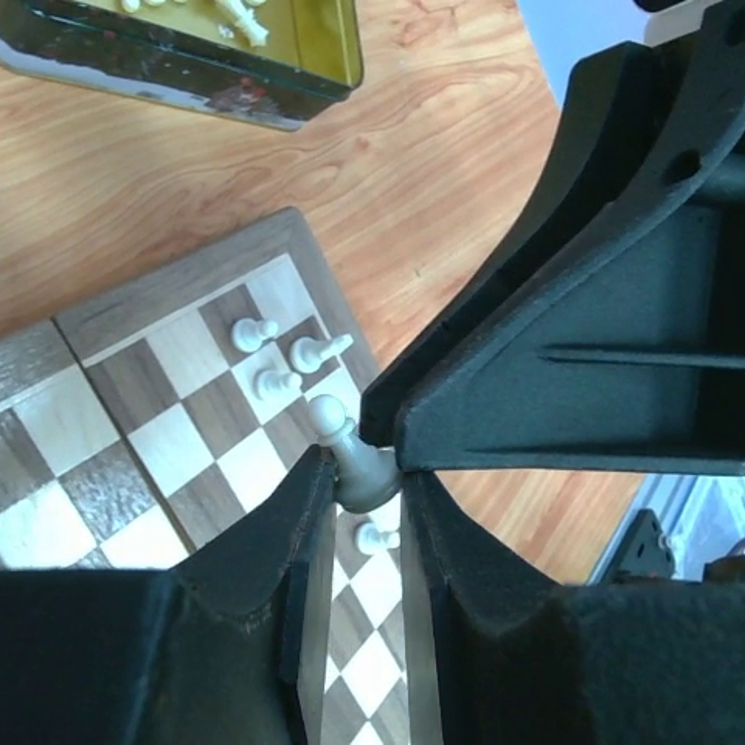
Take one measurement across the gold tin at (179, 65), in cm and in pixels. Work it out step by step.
Real size ≈ 17.0 cm
Endpoints: (3, 65), (362, 65)
Apparent size = 362 - 3 = 359 px
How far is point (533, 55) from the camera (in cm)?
58.3
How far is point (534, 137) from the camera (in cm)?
56.7
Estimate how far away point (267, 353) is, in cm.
32.3
